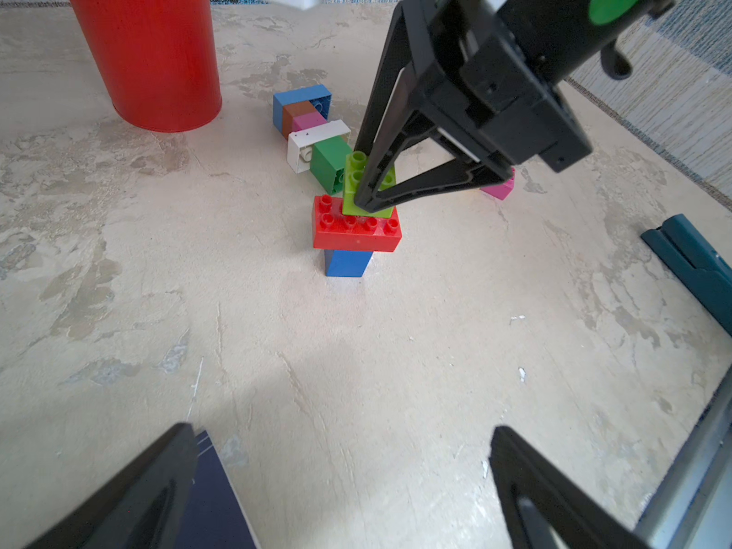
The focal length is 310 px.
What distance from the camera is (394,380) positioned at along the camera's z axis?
22.9 cm

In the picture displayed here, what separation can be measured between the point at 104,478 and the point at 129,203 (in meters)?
0.188

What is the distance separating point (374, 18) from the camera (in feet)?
1.733

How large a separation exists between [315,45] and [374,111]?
357 mm

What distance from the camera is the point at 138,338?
0.653 ft

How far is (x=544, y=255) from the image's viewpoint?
33.7 centimetres

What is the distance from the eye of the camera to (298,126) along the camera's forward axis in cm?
29.8

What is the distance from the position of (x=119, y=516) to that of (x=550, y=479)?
0.095 meters

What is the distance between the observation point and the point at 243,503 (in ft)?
0.566

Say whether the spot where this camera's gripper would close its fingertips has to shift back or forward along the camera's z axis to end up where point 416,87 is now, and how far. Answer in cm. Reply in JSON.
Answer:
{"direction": "forward", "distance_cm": 1.8}

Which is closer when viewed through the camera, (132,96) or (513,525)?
(513,525)

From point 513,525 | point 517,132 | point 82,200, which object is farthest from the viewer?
point 82,200

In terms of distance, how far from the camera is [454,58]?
0.382 ft

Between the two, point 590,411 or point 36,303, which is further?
point 590,411

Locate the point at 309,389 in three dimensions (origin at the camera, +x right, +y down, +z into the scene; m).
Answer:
(-0.040, 0.074, 0.211)

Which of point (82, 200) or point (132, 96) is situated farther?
point (132, 96)

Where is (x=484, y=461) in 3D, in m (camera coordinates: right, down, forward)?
(0.080, 0.120, 0.218)

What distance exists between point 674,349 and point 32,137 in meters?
0.623

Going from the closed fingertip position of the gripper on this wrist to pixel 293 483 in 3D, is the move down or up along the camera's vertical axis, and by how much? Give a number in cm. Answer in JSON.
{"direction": "down", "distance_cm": 6.8}

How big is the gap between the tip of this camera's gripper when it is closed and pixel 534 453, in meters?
0.051

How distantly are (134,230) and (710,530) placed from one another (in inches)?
18.74

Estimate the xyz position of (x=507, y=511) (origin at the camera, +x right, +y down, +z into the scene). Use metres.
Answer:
(0.040, 0.063, 0.091)

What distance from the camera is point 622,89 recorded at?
0.598 meters

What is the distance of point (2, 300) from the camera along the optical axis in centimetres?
18.9

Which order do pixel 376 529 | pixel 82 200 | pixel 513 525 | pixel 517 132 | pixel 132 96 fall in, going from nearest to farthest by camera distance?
pixel 513 525 < pixel 517 132 < pixel 376 529 < pixel 82 200 < pixel 132 96

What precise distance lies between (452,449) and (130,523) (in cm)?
19.7

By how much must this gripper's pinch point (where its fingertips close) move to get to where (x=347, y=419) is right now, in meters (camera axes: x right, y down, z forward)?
(-0.008, 0.043, 0.113)
